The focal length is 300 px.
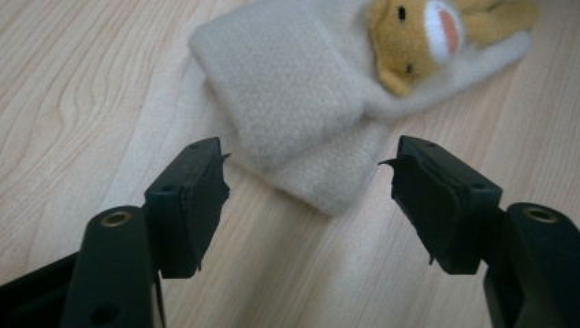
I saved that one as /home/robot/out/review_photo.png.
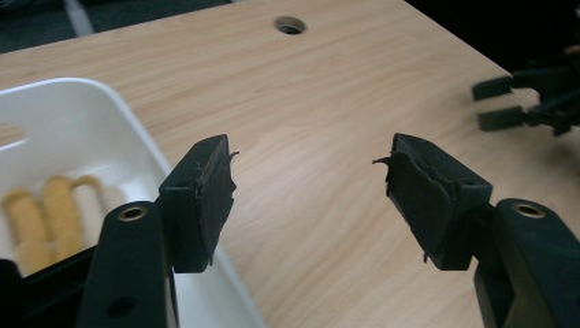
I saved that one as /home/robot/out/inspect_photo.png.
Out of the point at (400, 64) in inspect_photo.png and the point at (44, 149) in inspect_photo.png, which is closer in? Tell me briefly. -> The point at (44, 149) in inspect_photo.png, it seems.
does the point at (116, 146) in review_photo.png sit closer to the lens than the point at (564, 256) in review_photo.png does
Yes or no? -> No
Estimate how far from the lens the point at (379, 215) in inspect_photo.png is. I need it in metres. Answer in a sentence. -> The point at (379, 215) in inspect_photo.png sits about 0.288 m away.
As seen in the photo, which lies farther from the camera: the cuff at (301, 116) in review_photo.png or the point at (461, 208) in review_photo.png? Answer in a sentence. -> The cuff at (301, 116) in review_photo.png is more distant.
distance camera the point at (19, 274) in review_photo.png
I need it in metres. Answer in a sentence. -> It's about 0.124 m away.
